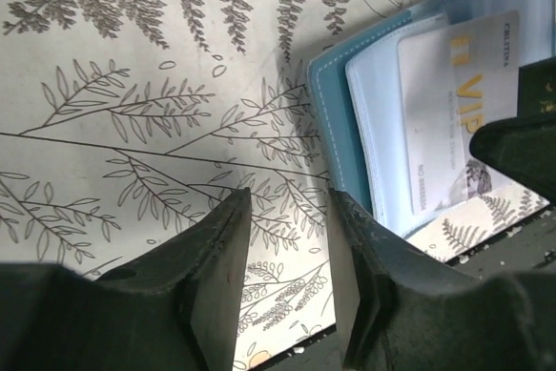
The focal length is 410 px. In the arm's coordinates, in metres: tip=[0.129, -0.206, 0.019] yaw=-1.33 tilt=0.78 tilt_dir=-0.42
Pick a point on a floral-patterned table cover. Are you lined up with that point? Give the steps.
Floral-patterned table cover: pixel (108, 38)
Going straight down, the gripper lands at: (275, 189)
Gap right in the image ≈ -0.054 m
Gap up in the image ≈ 0.057 m
Image right, in the arm's axes = (cos(yaw), sin(yaw)) = (cos(-1.33), sin(-1.33)) = (0.238, -0.971)
Image up, in the arm's axes = (-sin(yaw), cos(yaw)) = (0.971, 0.238)
Move = gap right · image right + gap up · image up = -0.054 · (0.238, -0.971) + 0.057 · (0.971, 0.238) = (0.042, 0.066) m
Target = tip + move = (0.129, -0.206) + (0.042, 0.066) = (0.171, -0.140) m
Length of the move = √(0.042² + 0.066²) = 0.078 m
Lined up (within 0.02 m)? 0.078 ≥ 0.02, so no
